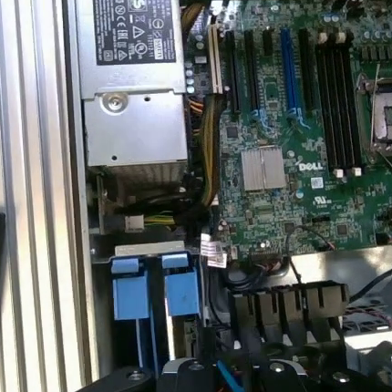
point (152,71)-point (216,167) closer to camera - Point (152,71).
point (118,106)-point (356,21) closer to camera - Point (118,106).
point (194,347)-point (333,268) closer to camera - Point (194,347).
point (76,202) z-depth - 0.214 meters.
